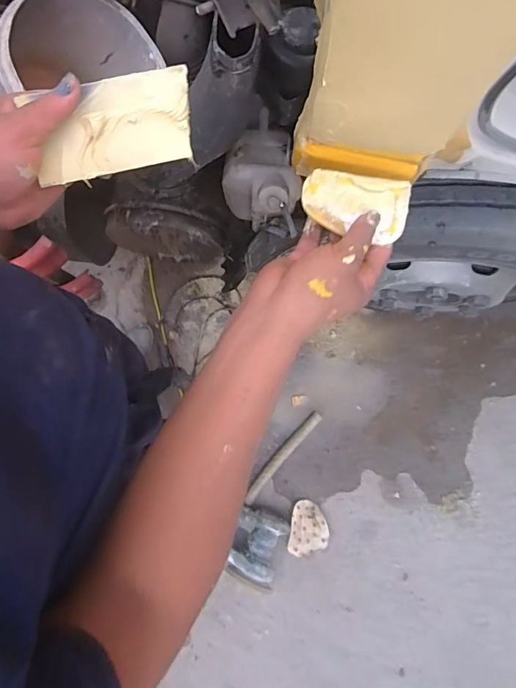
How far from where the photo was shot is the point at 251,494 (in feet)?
4.498

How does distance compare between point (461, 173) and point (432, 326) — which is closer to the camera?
point (461, 173)

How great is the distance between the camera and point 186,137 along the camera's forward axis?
1.124ft

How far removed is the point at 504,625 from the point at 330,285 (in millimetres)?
1442

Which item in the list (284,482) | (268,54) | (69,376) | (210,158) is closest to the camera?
(69,376)

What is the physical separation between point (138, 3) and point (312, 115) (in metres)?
0.781

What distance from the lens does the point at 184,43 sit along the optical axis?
77.1 cm

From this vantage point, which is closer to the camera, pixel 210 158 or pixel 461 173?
pixel 461 173

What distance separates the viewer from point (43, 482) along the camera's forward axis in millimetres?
283

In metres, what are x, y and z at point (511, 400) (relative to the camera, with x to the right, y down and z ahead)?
(0.779, 0.146, 1.482)

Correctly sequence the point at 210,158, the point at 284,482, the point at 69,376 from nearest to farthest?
the point at 69,376, the point at 210,158, the point at 284,482

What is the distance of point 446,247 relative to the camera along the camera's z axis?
0.805m

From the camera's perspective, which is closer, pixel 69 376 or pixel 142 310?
pixel 69 376

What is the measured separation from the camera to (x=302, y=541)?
1398 millimetres

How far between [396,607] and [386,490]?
0.287 meters

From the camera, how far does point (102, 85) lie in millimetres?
319

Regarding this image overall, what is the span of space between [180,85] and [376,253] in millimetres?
235

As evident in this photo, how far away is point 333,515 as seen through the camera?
1.420m

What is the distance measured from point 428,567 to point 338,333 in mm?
686

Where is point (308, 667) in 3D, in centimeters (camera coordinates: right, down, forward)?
(12.4, 81.2, 138.9)

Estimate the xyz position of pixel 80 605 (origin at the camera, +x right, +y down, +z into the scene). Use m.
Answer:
(-0.122, 0.168, 0.338)

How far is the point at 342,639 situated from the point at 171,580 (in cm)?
123.2

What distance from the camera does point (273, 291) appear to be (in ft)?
1.267
